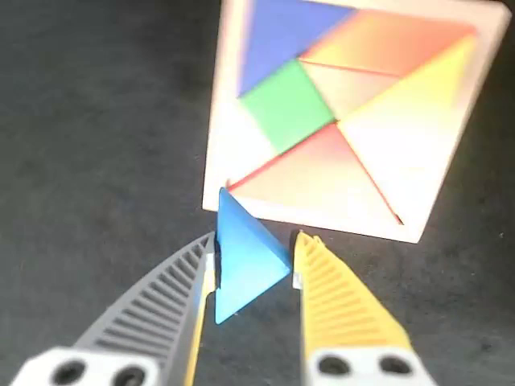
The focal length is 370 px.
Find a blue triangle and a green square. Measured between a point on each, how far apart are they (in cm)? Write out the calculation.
Blue triangle: at (286, 26), depth ~ 17.3 cm
Green square: at (288, 108), depth ~ 18.8 cm
Offset in the image plane ~ 3.6 cm
Depth offset = 18.8 - 17.3 = 1.5 cm
Straight-line distance = sqrt(offset in the image plane**2 + depth offset**2) = sqrt(3.6**2 + 1.5**2) = 3.9 cm
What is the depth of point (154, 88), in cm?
19.7
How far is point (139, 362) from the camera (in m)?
0.071
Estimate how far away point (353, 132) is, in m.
0.188
